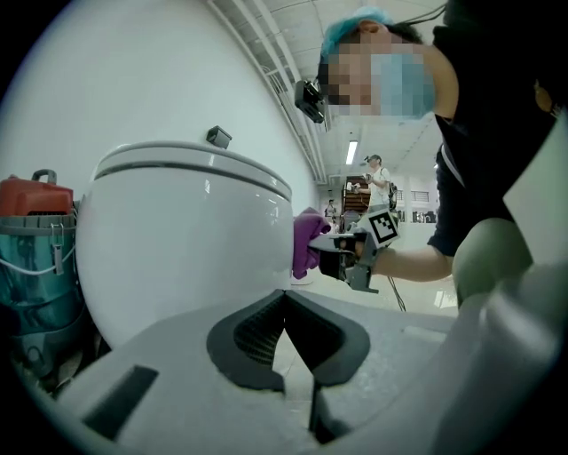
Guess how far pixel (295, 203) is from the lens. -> 2.88 metres
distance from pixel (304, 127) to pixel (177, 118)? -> 2.58 metres
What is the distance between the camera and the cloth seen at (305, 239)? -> 0.24 metres
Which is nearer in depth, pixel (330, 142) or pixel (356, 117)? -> pixel (356, 117)
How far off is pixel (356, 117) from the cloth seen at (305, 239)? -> 3.57 metres
